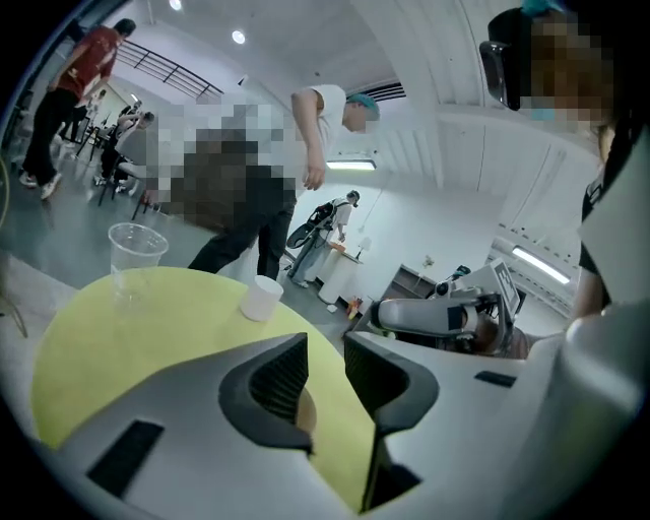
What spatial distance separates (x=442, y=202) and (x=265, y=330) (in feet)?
8.837

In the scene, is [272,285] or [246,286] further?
[246,286]

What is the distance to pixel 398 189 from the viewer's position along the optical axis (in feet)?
7.888

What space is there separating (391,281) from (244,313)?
6.673ft

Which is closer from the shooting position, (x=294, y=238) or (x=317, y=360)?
(x=317, y=360)

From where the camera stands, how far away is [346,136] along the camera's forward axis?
7.520ft

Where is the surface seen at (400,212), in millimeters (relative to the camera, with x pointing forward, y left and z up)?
(2285, -1241, 772)

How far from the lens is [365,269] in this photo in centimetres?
237.1

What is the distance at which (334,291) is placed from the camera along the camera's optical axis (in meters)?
2.159

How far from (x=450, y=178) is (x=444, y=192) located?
0.789 ft

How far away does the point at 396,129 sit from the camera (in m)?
1.497

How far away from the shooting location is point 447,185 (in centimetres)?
189.7

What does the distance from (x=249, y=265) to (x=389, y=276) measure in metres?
1.959

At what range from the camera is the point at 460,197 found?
5.721 ft

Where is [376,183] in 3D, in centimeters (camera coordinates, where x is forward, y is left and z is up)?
(270.4, -100.7, 149.0)

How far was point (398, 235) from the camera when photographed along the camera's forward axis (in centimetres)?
221.2

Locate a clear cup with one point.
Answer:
(135,254)

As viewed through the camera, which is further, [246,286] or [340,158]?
[340,158]
